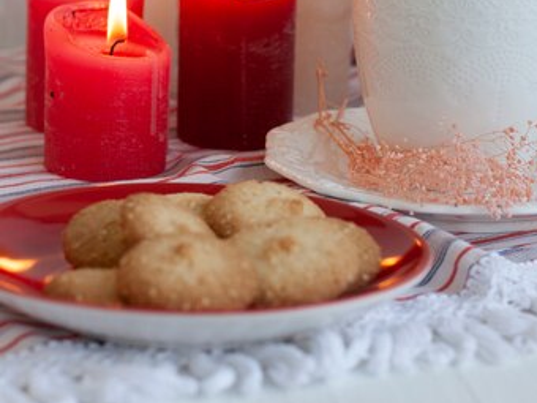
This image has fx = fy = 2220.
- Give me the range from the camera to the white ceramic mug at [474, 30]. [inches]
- approximately 35.7 in
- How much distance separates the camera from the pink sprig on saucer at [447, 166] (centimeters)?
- approximately 90.6 cm
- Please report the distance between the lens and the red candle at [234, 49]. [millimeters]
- approximately 1006 mm
